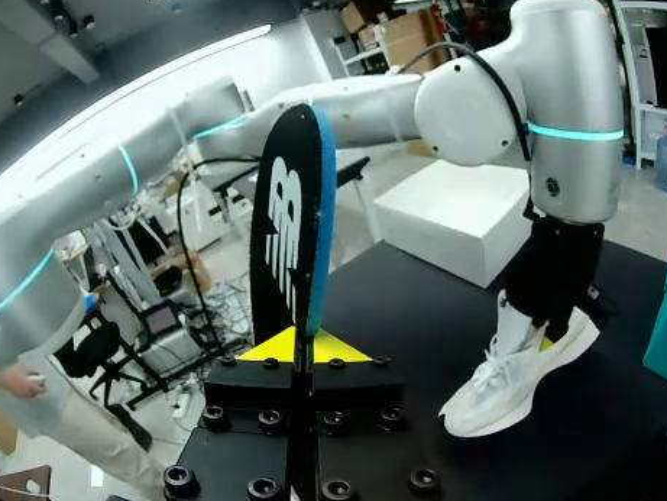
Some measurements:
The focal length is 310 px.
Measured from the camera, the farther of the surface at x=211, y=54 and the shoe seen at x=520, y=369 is the surface at x=211, y=54.
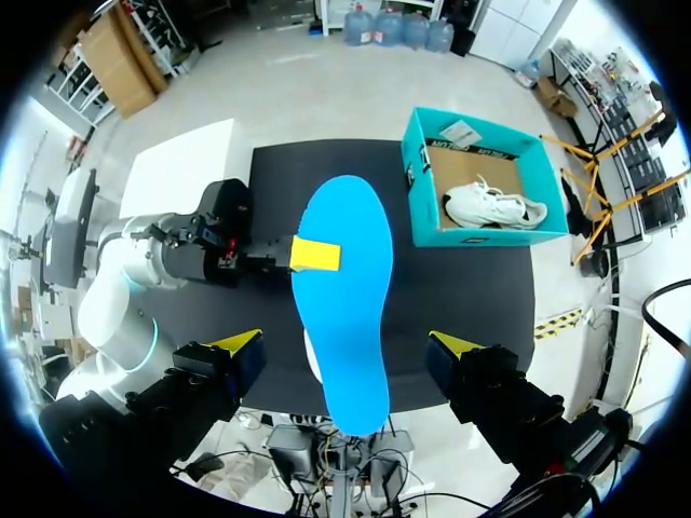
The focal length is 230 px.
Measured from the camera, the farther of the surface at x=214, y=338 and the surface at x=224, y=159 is the surface at x=214, y=338.
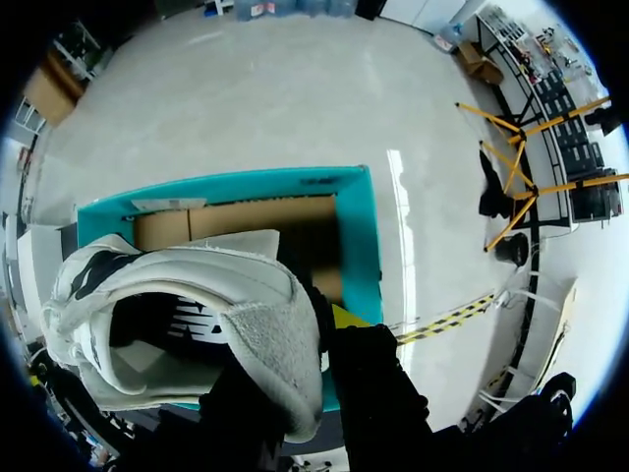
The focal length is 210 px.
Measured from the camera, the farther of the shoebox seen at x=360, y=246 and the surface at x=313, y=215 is the surface at x=313, y=215.
